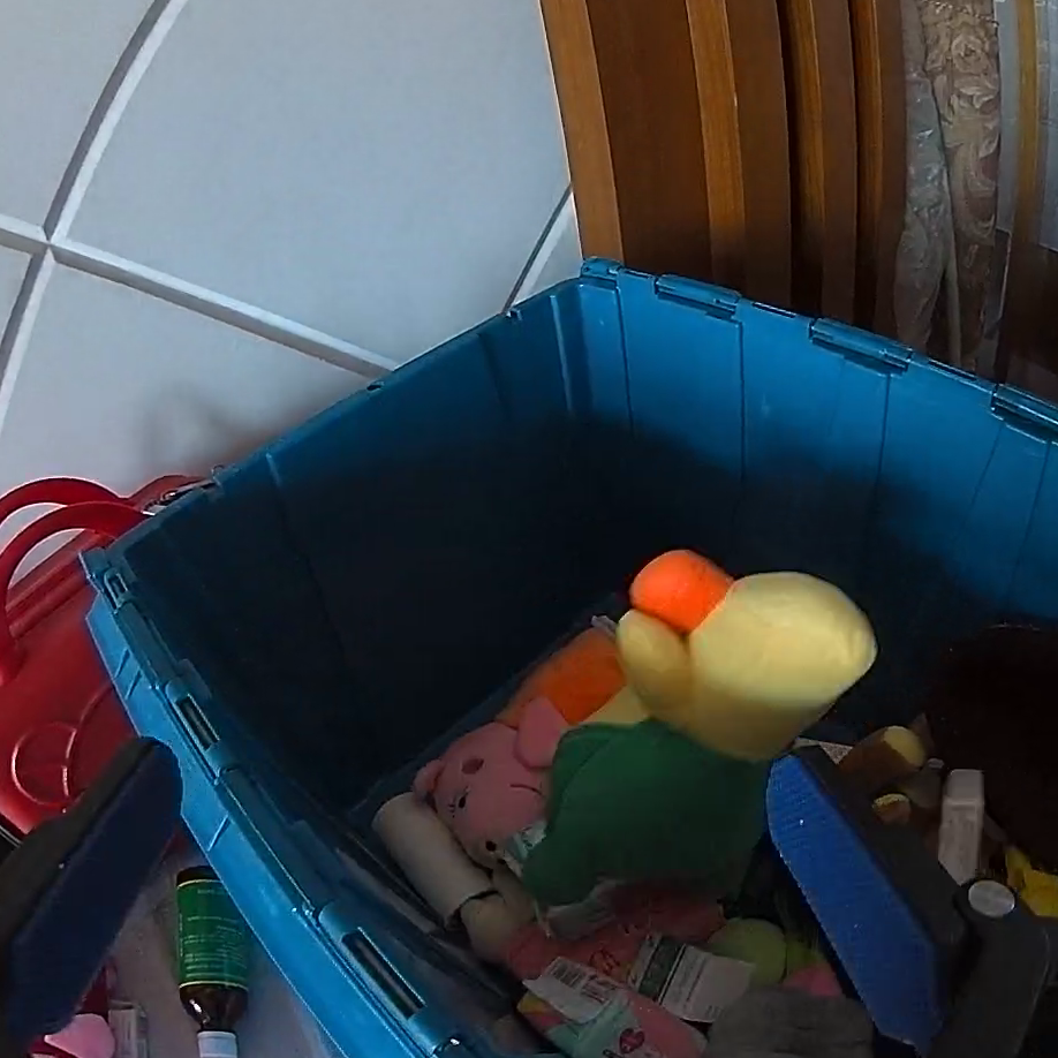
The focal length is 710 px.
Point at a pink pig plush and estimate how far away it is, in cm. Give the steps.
Pixel: (490, 779)
Edge pixels: (448, 825), (565, 724)
Span in the image = sqrt((565 - 448)**2 + (825 - 724)**2) = 155 px
Real span ~ 10.5 cm
Distance from the camera = focal length * real span / span in the image = 710 * 10.5 / 155 = 48.1 cm
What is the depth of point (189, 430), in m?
0.563
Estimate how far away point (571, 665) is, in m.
0.492
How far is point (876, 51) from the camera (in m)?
0.554
